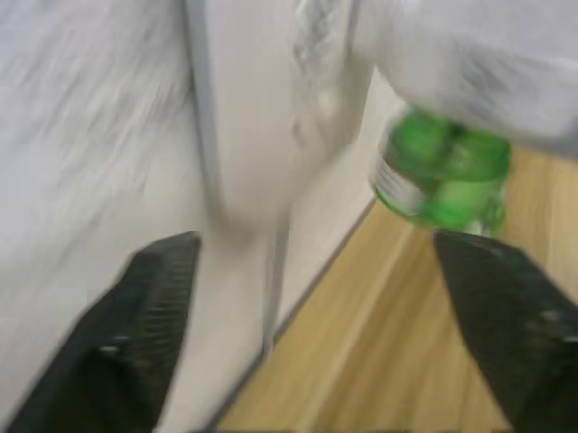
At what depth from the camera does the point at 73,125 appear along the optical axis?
86mm

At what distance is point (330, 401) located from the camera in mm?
290

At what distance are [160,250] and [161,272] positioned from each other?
0.011 metres

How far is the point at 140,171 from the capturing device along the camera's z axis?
10.7cm

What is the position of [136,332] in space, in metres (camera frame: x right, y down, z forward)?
(-0.027, 0.020, 0.061)

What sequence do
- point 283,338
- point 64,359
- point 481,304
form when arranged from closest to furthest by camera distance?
1. point 64,359
2. point 481,304
3. point 283,338

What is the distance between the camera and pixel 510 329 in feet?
0.225

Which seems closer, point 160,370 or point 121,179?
point 160,370

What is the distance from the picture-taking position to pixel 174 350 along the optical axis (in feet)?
0.257

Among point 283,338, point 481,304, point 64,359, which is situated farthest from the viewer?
point 283,338

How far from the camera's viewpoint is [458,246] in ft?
0.297

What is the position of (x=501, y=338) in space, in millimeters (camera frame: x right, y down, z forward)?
(42, 25, 71)

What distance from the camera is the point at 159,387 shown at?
0.070 meters

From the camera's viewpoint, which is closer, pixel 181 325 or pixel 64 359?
pixel 64 359

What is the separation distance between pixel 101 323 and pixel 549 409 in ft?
0.262

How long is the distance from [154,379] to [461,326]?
7.2 centimetres

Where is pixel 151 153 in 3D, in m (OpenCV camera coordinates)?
(-0.042, -0.019, 0.106)

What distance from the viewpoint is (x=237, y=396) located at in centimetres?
28.5

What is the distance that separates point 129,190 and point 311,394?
0.251m

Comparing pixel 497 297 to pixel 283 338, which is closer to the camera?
pixel 497 297

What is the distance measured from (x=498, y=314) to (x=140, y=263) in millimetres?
75

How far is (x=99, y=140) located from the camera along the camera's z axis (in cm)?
9.3

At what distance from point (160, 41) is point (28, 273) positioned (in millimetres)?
71
